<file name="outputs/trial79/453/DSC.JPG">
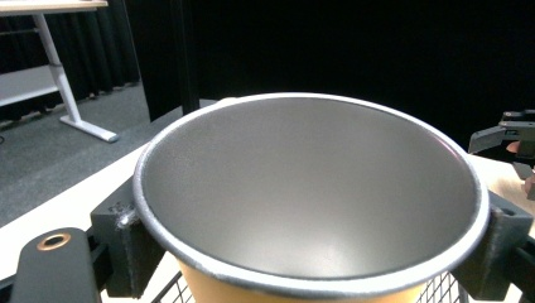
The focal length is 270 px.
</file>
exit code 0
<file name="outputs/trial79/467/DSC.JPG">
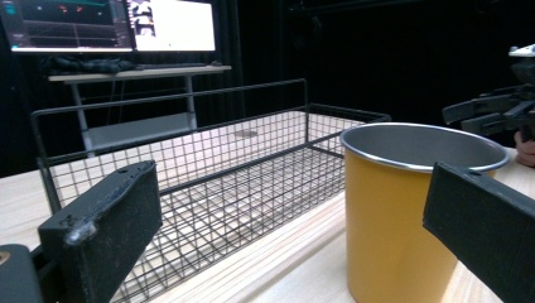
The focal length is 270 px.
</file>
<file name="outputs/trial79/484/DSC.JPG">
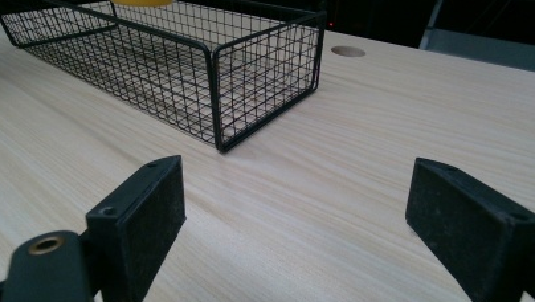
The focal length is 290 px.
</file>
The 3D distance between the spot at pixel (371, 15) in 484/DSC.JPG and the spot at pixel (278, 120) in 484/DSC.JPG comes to 1.60 m.
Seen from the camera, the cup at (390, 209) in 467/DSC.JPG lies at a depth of 0.14 m.
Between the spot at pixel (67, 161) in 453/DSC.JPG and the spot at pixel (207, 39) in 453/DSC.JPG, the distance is 1.02 m.
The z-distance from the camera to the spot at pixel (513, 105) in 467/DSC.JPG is 0.37 m.
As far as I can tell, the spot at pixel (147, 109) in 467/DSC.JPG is 2.19 m from the camera.
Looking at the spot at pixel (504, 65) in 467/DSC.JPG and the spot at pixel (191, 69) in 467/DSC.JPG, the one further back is the spot at pixel (191, 69) in 467/DSC.JPG.
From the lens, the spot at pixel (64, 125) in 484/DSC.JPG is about 0.24 m away.
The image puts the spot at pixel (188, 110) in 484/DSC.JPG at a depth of 0.26 m.
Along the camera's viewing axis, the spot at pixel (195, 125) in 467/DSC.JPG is 2.18 m out.
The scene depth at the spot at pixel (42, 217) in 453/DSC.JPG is 0.29 m.
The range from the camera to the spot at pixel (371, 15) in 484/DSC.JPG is 1.57 m.
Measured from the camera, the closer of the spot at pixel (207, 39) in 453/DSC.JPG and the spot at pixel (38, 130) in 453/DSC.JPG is the spot at pixel (207, 39) in 453/DSC.JPG.
